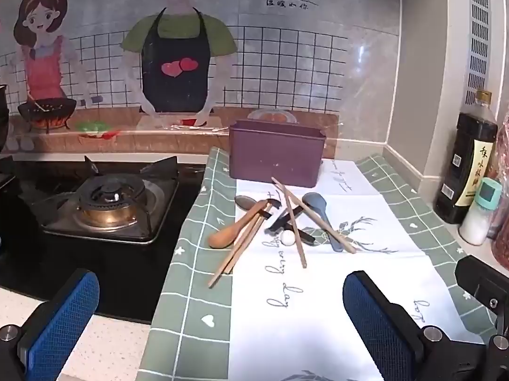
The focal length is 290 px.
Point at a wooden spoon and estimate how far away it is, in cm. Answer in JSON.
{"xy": [225, 237], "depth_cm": 40.3}
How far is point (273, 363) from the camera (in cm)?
23.2
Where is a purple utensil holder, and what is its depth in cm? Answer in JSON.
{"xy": [264, 150], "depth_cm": 54.4}
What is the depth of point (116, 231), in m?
0.41
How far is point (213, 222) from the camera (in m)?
0.43
